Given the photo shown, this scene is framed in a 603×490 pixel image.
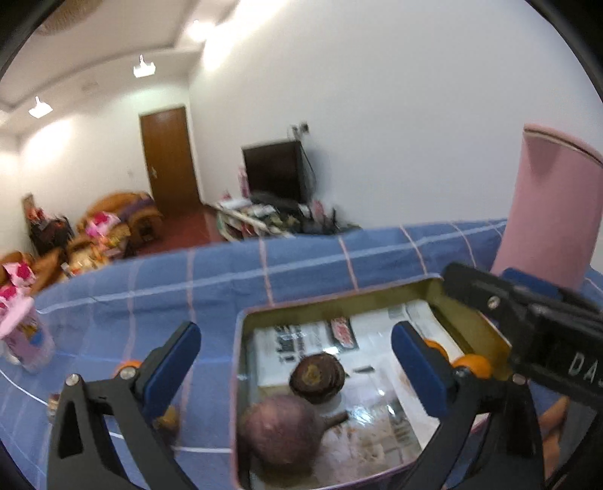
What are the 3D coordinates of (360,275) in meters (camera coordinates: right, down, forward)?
(0.070, 0.019, 0.241)

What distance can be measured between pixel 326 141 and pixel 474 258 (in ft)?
4.281

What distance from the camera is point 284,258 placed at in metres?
0.253

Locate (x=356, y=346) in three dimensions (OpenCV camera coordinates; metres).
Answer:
(0.057, 0.082, 0.197)

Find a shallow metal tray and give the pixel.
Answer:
(339, 301)

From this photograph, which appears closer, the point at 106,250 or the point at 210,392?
the point at 210,392

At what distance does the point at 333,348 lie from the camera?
0.650 feet

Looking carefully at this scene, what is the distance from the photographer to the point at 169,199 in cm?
368.3

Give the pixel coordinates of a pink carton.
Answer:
(26, 339)

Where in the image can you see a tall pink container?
(546, 210)

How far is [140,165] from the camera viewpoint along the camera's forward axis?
3.134 m

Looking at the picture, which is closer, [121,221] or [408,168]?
[408,168]

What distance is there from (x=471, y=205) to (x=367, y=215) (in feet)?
2.049

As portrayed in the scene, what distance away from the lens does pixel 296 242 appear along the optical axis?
0.267 m

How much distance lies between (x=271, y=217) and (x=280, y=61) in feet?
4.135

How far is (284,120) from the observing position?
1.550 m

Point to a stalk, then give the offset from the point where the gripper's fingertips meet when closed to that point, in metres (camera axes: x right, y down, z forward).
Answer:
[336,420], offset (0.025, 0.062, -0.019)

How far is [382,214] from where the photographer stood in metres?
1.197

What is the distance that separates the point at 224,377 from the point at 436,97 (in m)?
1.169

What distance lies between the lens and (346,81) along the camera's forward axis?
3.290 ft

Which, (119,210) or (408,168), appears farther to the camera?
(119,210)
